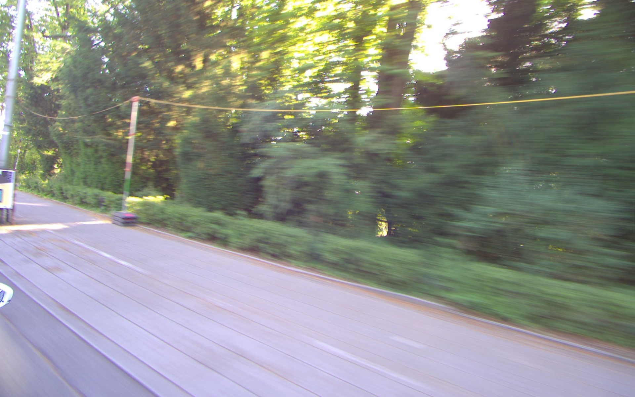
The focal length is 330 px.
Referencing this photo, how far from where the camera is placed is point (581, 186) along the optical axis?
4855mm

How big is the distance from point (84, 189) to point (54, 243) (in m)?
7.44

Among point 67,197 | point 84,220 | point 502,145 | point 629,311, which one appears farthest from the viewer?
point 67,197

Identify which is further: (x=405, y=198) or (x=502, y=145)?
(x=405, y=198)

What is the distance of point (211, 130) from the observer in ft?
30.0

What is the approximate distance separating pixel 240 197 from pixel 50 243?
13.8ft

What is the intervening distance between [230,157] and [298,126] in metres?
2.33

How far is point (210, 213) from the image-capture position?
954cm

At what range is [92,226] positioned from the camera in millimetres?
8688

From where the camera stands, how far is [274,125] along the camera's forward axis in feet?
26.3

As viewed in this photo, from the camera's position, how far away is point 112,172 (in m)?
12.3

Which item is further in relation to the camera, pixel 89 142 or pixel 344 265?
pixel 89 142

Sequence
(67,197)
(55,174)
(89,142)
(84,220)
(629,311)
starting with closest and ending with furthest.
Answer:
1. (629,311)
2. (84,220)
3. (89,142)
4. (67,197)
5. (55,174)

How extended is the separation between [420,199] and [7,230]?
9.23 meters

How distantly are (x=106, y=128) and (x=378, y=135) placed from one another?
10.7 meters

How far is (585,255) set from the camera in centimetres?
486

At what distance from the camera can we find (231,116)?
8672 mm

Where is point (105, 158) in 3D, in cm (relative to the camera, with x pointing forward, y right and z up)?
(1234, -807, 176)

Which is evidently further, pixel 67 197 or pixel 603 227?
pixel 67 197

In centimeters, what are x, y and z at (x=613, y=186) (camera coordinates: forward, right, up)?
(477, 429, 29)

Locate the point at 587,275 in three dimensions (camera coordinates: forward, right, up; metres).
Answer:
(4.76, 3.92, -0.95)

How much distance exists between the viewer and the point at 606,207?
4.58 metres

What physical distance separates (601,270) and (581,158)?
156 centimetres
